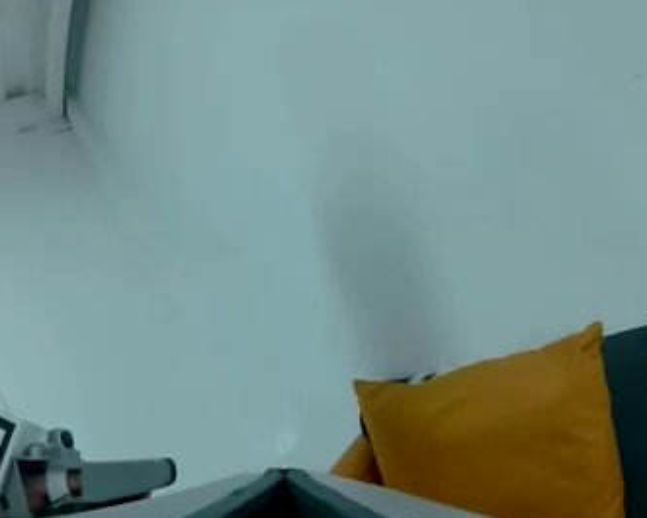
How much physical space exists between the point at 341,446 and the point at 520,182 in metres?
1.08

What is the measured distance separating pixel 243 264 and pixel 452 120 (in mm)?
747

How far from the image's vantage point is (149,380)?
110.6 cm

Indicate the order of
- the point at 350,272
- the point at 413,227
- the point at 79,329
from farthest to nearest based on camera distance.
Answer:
the point at 79,329
the point at 350,272
the point at 413,227

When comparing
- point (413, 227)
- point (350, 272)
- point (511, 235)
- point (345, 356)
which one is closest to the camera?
point (511, 235)

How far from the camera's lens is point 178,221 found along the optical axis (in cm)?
114.5

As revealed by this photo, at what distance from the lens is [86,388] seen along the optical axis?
3.076 ft

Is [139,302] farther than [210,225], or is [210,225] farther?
[139,302]

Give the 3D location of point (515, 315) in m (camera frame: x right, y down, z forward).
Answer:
(0.386, 0.097, 0.541)

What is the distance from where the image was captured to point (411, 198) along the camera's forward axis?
0.60 meters

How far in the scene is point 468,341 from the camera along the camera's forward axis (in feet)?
2.02

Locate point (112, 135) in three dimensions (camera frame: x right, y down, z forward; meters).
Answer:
(-1.000, -0.659, 1.235)

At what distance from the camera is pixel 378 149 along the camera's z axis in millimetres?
609

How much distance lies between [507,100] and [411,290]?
16.29 inches

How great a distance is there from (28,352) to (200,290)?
2.743 ft

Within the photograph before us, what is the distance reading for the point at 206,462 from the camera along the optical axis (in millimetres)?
1090

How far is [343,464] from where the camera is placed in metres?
0.69

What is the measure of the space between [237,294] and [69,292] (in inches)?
32.67

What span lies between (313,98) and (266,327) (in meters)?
0.74

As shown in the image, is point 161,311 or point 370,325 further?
point 161,311

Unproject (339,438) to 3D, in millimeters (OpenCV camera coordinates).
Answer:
(78, 704, 1025)

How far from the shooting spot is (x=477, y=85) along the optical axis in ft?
1.53
